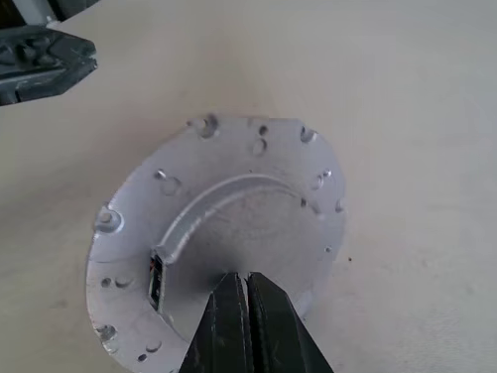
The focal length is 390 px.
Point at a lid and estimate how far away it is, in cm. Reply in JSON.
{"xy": [214, 229], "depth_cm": 9.9}
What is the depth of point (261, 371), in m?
0.069
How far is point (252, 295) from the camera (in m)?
0.084
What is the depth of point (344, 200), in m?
0.125
